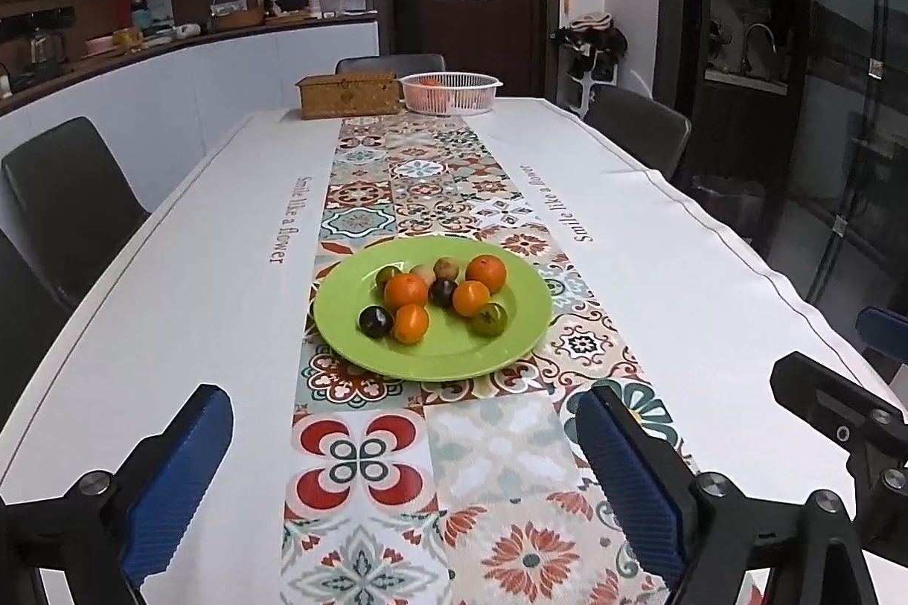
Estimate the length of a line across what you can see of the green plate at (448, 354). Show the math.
True size ≈ 21.8 cm
Edges: (313, 308), (551, 308)
Size in the image = 551 - 313 = 238 px
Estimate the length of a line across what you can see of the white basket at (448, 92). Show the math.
True size ≈ 23.5 cm
Edges: (404, 94), (495, 94)
Size in the image = 495 - 404 = 91 px
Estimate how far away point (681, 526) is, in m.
0.060
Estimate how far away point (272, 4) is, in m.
1.930
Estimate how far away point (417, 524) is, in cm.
25.4
